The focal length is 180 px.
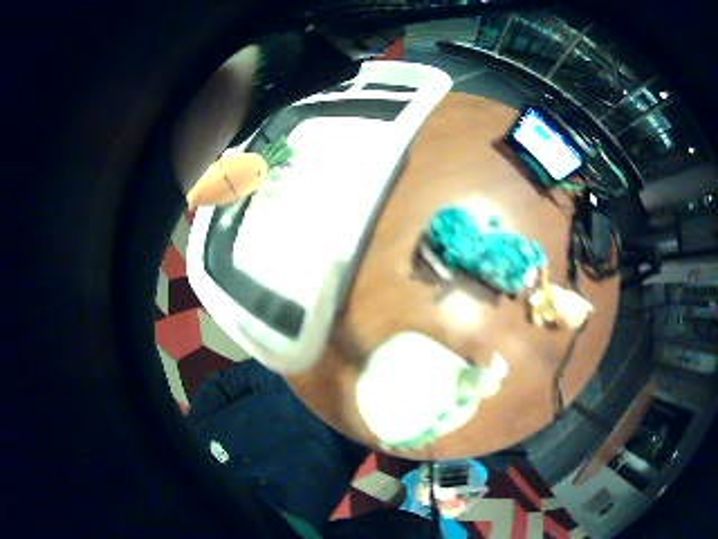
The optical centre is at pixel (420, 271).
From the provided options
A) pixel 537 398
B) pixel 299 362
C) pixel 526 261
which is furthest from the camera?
pixel 537 398

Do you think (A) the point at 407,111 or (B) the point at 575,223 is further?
(B) the point at 575,223

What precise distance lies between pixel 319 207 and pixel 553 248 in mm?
353

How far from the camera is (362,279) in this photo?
24.4 centimetres

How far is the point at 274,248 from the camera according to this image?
199mm

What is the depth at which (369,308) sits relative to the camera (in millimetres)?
241

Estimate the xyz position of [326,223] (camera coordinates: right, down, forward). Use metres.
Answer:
(-0.117, -0.060, 0.203)

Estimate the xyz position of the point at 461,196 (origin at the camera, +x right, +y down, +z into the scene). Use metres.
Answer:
(0.059, -0.111, 0.253)

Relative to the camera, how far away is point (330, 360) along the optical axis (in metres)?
0.234

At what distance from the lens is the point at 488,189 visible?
25.4 cm

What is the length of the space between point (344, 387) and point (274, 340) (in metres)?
0.157

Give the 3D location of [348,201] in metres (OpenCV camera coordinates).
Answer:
(-0.088, -0.087, 0.204)

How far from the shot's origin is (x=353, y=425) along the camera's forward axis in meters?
0.225

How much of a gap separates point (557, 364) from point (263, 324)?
43.3 centimetres

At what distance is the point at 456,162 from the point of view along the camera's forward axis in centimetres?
25.6

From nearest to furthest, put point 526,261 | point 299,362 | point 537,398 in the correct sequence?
point 299,362, point 526,261, point 537,398

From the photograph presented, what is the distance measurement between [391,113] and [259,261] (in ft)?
0.903

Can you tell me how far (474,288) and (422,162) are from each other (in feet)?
0.679

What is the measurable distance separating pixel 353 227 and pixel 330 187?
0.126m

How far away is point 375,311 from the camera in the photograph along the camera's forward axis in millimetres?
241

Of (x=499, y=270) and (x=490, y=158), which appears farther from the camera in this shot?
(x=490, y=158)

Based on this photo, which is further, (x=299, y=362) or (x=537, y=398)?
(x=537, y=398)

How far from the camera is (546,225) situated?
25.1 centimetres
